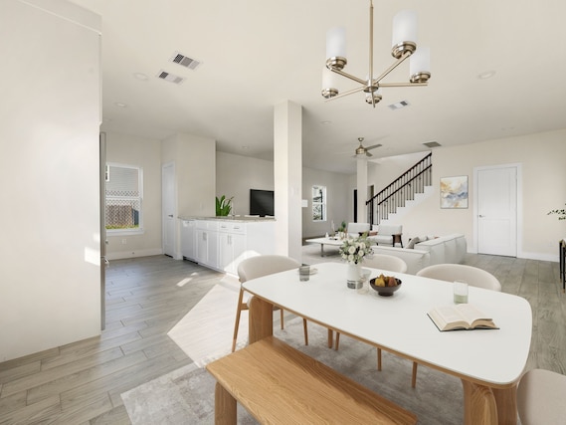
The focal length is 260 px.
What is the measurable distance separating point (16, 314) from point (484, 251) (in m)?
8.16

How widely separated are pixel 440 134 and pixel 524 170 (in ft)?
6.96

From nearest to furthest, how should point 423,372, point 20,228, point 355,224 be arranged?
point 423,372, point 20,228, point 355,224

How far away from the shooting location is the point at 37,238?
2.19 metres

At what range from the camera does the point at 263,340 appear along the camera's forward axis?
4.87 ft

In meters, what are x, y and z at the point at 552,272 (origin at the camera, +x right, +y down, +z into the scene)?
(4.81, 1.06, 4.49)

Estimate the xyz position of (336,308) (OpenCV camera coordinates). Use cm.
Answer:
(26, 45, 124)

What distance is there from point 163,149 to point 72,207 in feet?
14.7

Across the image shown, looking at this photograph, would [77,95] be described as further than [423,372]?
Yes

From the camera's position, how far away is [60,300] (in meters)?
2.28

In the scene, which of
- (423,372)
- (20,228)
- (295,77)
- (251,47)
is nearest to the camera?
(423,372)

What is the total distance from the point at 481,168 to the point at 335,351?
21.4ft

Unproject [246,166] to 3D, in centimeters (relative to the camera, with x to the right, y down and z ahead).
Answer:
(-112, -142, 826)

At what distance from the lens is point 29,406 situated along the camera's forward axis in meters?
1.62

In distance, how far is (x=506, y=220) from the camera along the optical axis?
5988 millimetres

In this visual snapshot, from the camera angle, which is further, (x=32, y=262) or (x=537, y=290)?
(x=537, y=290)

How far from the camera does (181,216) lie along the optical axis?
592 cm

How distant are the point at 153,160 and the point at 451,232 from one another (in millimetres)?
7731

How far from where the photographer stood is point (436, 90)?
3.61m

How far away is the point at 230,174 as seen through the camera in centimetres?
787

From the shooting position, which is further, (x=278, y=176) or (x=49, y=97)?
(x=278, y=176)

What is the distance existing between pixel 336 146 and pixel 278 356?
630cm

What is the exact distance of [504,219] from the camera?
6.01 metres
